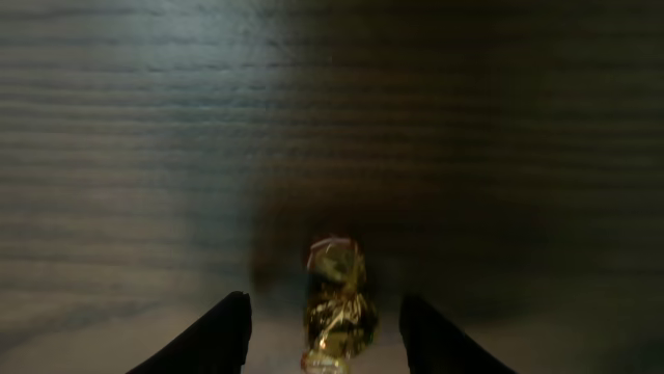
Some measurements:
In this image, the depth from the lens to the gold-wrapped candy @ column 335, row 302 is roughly 0.091 metres.
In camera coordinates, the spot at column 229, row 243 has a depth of 0.098 metres.
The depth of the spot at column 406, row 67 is 0.078 metres.
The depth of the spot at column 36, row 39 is 0.076 metres.
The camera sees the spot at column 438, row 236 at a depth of 0.096 metres.
